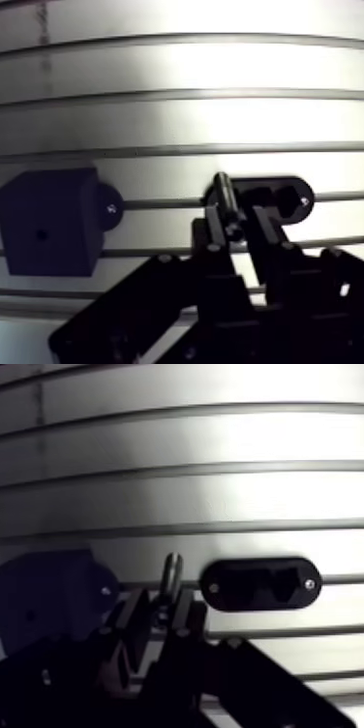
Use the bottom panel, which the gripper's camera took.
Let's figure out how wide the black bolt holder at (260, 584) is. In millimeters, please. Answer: Close to 44 mm.
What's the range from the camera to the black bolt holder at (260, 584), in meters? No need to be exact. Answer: It's about 0.32 m away.
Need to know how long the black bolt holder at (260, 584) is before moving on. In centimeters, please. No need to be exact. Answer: 10 cm, roughly.
